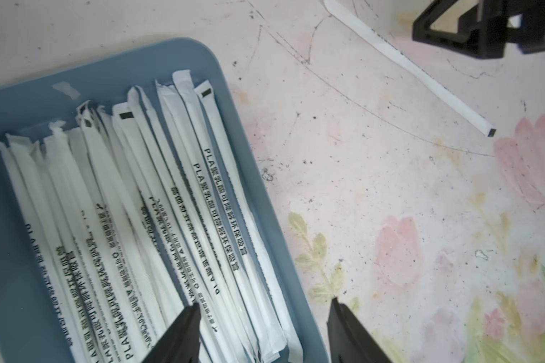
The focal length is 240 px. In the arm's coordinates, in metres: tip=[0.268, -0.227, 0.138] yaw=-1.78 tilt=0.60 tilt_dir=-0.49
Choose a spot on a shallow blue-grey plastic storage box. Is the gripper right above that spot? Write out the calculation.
Shallow blue-grey plastic storage box: at (16, 109)
Where the gripper would land: (241, 262)
Error right in the image ≈ -0.157 m
Error up in the image ≈ 0.105 m
Image right, in the arm's axes = (cos(yaw), sin(yaw)) = (cos(-1.78), sin(-1.78)) = (-0.208, -0.978)
Image up, in the arm's axes = (-sin(yaw), cos(yaw)) = (0.978, -0.208)
Move = error right · image right + error up · image up = -0.157 · (-0.208, -0.978) + 0.105 · (0.978, -0.208) = (0.135, 0.132) m
Goal = tip + move = (0.268, -0.227) + (0.135, 0.132) = (0.403, -0.095) m
Distance to move = √(0.135² + 0.132²) = 0.189 m
Lined up (within 0.02 m)? 0.189 ≥ 0.02, so no
